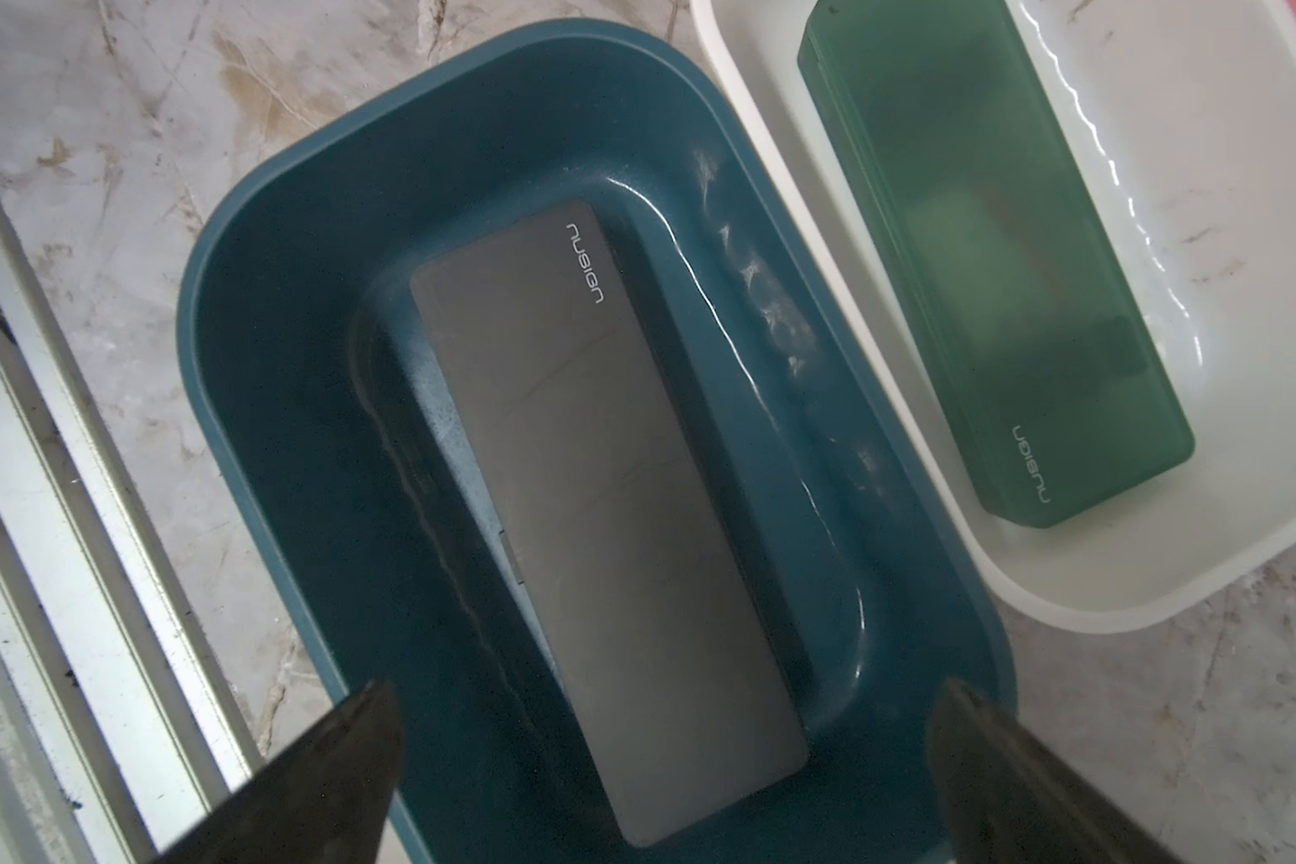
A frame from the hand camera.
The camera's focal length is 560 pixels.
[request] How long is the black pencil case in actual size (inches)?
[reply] 7.7 inches
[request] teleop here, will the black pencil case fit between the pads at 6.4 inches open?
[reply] yep
